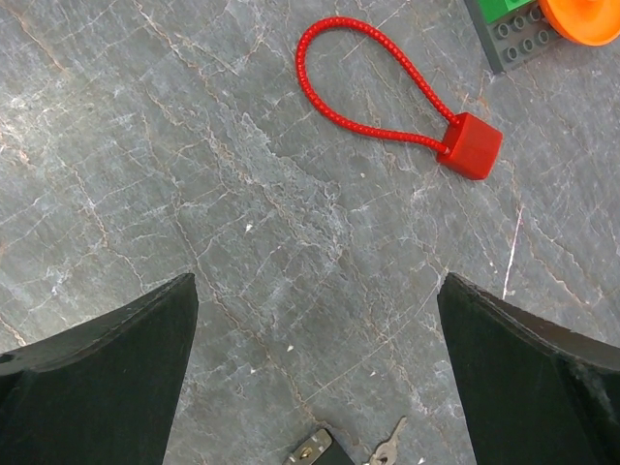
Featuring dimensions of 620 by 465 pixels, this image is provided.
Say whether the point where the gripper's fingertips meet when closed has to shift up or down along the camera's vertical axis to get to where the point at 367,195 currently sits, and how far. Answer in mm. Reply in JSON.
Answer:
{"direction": "up", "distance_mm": 40}

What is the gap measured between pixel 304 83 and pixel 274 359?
15.5cm

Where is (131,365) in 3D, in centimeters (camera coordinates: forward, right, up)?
(9.8, -4.1, -3.1)

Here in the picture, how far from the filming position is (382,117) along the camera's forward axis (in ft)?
0.836

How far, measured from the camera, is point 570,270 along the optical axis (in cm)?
31.2

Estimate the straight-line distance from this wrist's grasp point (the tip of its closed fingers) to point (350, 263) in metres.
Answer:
0.102

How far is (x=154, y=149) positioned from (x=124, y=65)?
43mm

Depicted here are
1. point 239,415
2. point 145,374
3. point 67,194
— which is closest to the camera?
point 145,374

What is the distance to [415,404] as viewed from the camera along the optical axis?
26.7 centimetres

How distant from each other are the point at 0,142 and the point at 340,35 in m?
0.182

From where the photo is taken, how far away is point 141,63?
0.687 ft

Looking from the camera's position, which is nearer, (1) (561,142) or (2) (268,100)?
(2) (268,100)

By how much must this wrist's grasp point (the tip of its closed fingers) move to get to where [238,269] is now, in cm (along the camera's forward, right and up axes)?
(7.8, -4.1, -0.3)

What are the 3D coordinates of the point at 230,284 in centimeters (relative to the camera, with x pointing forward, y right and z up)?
(22.6, -4.3, -2.8)

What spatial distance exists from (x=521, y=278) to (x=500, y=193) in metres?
0.064

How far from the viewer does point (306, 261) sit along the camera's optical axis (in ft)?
0.788

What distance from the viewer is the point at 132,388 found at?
9.8 centimetres

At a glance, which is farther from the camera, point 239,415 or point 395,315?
point 395,315

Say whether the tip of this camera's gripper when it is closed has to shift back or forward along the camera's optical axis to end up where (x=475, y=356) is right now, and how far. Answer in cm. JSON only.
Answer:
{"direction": "back", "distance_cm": 3.8}

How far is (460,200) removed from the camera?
27.6 centimetres

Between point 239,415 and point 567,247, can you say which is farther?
point 567,247

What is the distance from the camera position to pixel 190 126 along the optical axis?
0.217 meters

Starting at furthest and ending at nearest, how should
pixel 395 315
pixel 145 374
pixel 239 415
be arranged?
pixel 395 315 > pixel 239 415 > pixel 145 374

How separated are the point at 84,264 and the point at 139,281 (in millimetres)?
26

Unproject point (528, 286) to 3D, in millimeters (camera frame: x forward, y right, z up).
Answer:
(298, 159, -39)

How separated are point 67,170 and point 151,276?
63mm

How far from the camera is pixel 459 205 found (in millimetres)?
275
